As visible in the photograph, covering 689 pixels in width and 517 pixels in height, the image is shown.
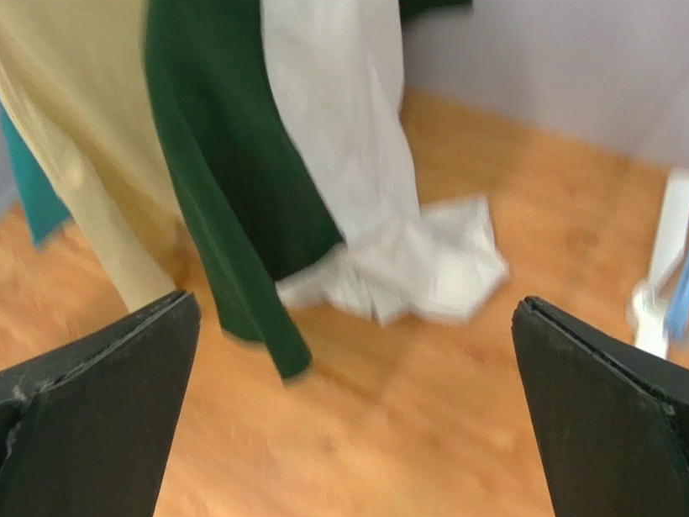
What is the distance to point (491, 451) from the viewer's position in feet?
1.800

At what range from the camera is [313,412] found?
1.958ft

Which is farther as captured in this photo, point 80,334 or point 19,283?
point 19,283

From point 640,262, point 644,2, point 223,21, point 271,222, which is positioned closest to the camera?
point 223,21

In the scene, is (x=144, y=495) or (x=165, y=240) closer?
(x=144, y=495)

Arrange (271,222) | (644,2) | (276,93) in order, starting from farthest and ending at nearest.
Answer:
(644,2), (271,222), (276,93)

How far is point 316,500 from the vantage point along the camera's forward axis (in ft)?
1.801

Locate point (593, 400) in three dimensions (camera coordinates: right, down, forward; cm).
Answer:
(4.5, 2.5, 9.7)

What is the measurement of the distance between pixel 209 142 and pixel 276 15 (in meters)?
0.092

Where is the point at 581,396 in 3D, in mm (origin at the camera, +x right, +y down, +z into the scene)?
(45, 26, 102)

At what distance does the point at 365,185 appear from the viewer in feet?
1.499

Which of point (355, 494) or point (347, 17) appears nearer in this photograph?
point (347, 17)

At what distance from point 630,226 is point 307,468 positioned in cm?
47.6

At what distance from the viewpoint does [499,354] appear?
0.599 meters

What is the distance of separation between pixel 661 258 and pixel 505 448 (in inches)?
11.21

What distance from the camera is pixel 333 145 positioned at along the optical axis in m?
0.416

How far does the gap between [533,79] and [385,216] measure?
33.1cm

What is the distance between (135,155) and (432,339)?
14.93 inches

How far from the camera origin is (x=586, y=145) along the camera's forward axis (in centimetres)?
71.6

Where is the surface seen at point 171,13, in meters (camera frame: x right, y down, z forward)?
(-0.096, -0.137, 0.299)

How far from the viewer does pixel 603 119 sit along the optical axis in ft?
2.192

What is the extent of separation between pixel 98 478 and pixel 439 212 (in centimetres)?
62.1

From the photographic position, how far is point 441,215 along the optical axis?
26.70 inches
